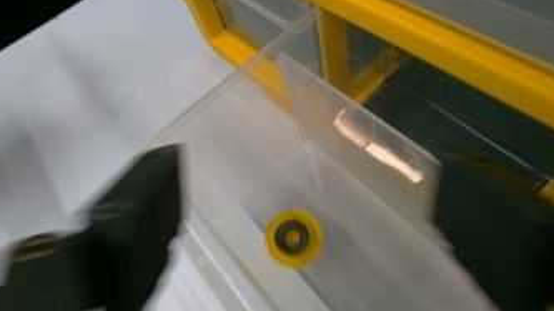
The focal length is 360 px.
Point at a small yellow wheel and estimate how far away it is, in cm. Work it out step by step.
Pixel: (293, 233)
Edge pixels: (294, 210), (294, 266)
Size in the image = 266 - 210 = 56 px
Physical size ≈ 2.8 cm
Distance = focal length · physical size / size in the image = 360 · 2.8 / 56 = 18.0 cm
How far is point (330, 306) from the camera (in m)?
0.191
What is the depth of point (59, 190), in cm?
27.4
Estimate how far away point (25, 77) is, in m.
0.358
